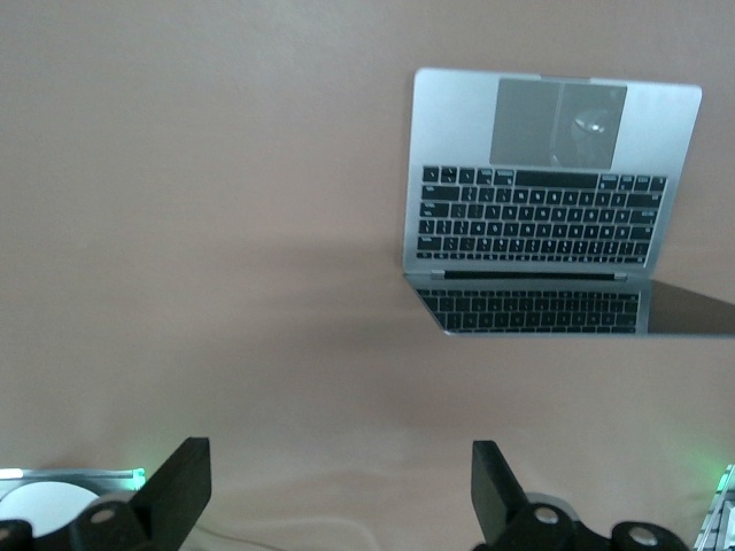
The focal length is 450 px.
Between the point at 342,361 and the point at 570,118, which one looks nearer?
the point at 570,118

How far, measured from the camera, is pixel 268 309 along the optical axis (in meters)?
0.50

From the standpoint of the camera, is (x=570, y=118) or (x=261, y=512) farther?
(x=261, y=512)

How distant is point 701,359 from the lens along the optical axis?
575 mm

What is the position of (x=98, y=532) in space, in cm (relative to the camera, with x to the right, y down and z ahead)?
(-6.0, 5.5, 9.7)

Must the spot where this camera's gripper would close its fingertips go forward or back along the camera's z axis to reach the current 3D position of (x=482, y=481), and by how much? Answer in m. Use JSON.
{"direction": "back", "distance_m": 0.029}

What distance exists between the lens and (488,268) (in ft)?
1.65

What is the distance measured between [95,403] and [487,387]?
0.48 m

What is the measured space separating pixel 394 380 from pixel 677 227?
1.228ft

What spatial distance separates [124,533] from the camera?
9.6cm

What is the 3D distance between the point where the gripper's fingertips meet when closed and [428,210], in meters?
0.35

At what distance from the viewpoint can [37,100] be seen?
0.41m

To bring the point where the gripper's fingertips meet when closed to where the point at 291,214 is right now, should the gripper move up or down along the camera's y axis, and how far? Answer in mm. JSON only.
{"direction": "up", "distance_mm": 132}

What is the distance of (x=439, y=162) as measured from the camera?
45.9cm

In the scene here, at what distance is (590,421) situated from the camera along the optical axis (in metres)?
0.59

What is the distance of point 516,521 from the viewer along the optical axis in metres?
0.10

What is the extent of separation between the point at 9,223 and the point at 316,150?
0.32m

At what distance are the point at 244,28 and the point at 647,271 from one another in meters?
0.51

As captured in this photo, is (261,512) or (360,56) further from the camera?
(261,512)

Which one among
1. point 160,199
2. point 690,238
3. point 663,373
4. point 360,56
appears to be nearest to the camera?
point 360,56

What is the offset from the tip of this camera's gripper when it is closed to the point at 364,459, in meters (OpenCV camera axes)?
(0.002, 0.173, 0.418)

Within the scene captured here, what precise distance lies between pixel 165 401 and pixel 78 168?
0.907ft

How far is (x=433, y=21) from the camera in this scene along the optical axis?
419 mm

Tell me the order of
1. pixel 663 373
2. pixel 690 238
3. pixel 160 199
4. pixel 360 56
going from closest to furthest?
pixel 360 56, pixel 160 199, pixel 690 238, pixel 663 373

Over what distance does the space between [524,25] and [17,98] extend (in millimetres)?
483

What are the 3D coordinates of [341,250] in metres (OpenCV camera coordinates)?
(-0.032, -0.032, 0.487)

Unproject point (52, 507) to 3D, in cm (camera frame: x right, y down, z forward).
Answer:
(-38.5, 27.5, 53.4)
